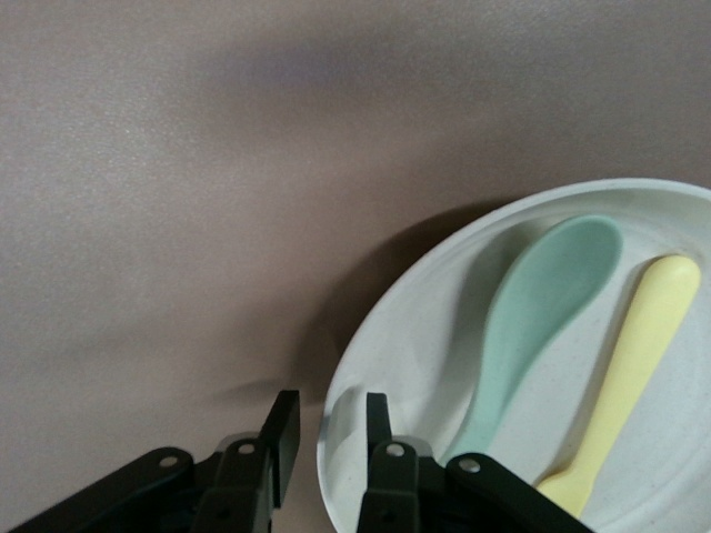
The camera sees the surface at x=2, y=282 at a depth of 5.7 inches.
The surface at x=548, y=324 appears at a camera distance of 6.3 inches.
Of the surface at x=433, y=470 and the surface at x=558, y=23, the camera is farther from the surface at x=558, y=23.
Relative to the camera, the surface at x=350, y=142 sits at a depth of 5.7 inches.
